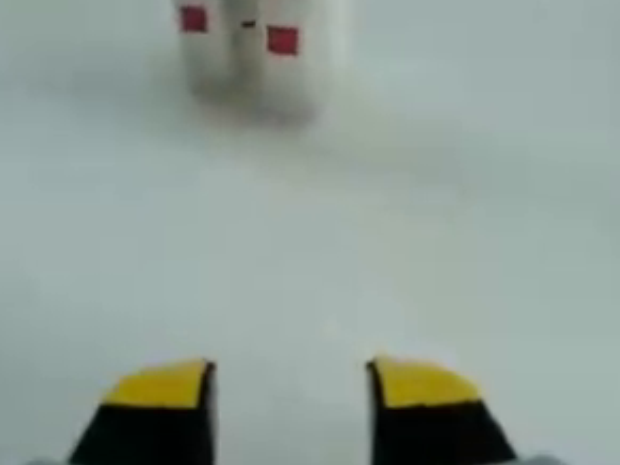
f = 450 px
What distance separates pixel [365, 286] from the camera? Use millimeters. 174 mm
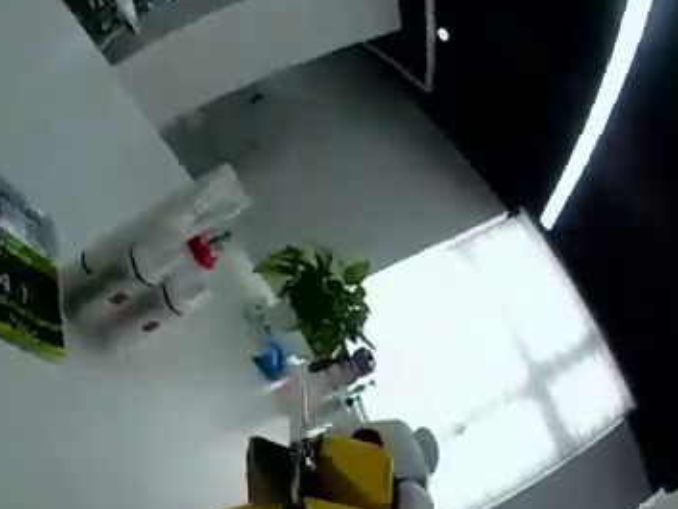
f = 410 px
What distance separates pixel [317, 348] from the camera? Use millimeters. 1095 mm
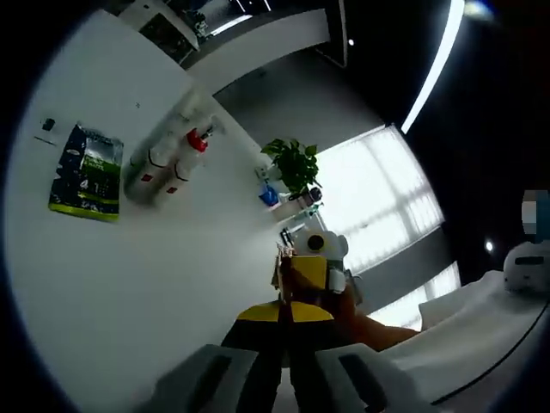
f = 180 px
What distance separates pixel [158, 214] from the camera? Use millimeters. 254 mm
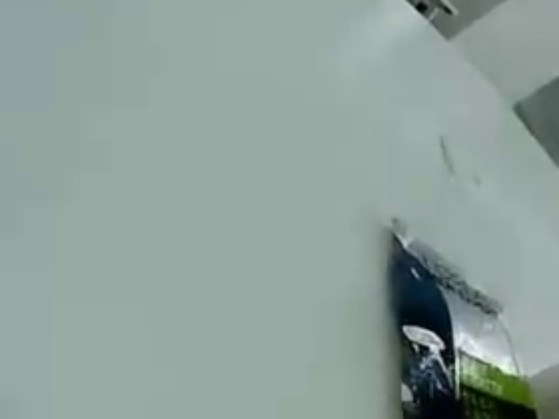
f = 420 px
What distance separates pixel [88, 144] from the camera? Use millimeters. 137 mm
